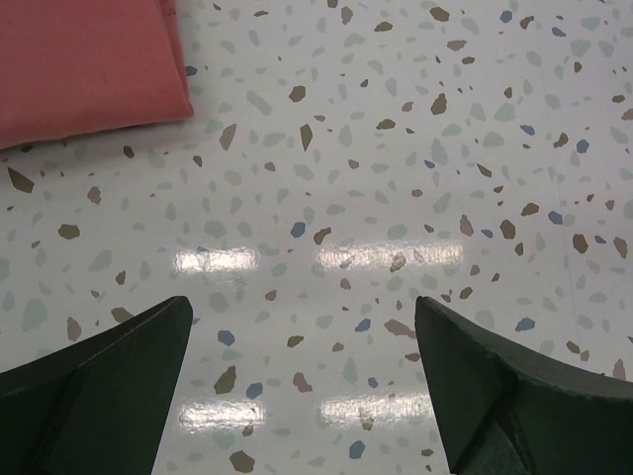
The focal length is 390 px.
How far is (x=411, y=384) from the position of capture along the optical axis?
1.099 ft

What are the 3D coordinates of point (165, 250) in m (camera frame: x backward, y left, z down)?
(-0.345, 0.141, 0.009)

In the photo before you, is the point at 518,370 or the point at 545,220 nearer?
the point at 518,370

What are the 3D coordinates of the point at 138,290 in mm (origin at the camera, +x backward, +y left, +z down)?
(-338, 162, 44)

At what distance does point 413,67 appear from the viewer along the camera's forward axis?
0.385 metres

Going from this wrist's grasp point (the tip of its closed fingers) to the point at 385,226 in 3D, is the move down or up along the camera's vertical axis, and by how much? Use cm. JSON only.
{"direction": "up", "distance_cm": 3.8}

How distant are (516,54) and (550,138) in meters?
0.094

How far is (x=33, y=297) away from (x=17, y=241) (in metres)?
0.053

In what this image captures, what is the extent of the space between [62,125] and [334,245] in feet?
0.778

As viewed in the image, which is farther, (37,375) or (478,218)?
(478,218)

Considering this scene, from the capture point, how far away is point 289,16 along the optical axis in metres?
0.389

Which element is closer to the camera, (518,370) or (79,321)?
(518,370)

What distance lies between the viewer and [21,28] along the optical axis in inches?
11.10

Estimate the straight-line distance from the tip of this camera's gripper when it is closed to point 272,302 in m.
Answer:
0.199

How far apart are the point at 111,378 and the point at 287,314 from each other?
0.252 m

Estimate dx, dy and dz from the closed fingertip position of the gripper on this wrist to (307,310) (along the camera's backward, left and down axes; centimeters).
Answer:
(-19.3, 0.6, 3.7)

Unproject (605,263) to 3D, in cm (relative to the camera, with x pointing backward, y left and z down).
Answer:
(-36.0, -26.8, 2.2)

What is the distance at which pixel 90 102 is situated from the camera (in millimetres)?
288

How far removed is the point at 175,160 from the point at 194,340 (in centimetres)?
16.5

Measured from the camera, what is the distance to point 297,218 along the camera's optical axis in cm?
35.5

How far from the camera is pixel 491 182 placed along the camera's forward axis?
369mm

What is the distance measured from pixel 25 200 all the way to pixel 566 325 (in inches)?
19.93

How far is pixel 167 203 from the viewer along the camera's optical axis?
0.352m

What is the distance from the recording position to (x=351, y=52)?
385 millimetres

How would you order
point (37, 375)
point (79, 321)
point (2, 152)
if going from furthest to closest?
point (2, 152), point (79, 321), point (37, 375)

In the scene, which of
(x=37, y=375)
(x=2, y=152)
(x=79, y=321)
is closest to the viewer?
(x=37, y=375)

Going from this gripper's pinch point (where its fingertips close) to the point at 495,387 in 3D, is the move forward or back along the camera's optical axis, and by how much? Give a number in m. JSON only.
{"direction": "back", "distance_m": 0.066}
